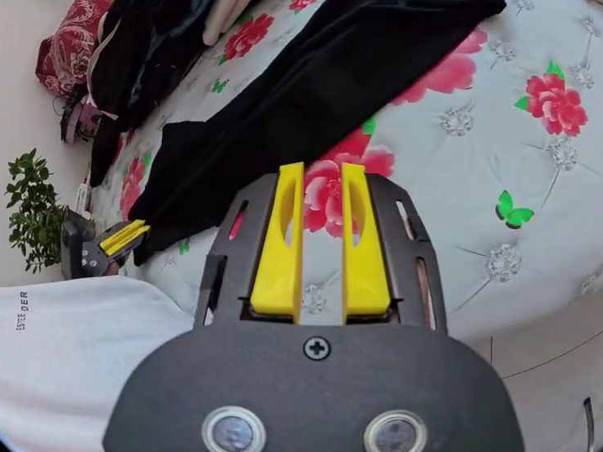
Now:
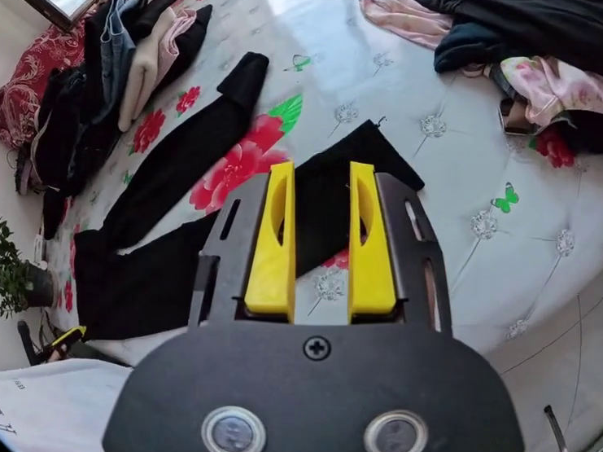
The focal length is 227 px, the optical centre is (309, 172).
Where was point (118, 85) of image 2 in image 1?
out of view
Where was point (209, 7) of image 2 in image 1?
out of view
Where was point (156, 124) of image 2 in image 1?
[260, 27]
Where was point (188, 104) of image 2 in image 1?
[308, 1]
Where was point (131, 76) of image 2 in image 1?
out of view
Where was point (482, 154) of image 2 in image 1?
out of view
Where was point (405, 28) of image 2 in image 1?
out of view
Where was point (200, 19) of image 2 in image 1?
out of view
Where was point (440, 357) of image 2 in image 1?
on the gripper
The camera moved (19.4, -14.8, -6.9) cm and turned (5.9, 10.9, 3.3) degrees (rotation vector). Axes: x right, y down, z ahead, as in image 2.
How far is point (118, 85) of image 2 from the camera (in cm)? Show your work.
Match in image 1: out of view, so can't triangulate
Depth ≈ 46.1 cm
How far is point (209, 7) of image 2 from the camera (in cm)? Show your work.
Match in image 1: out of view, so can't triangulate
Depth ≈ 68.0 cm
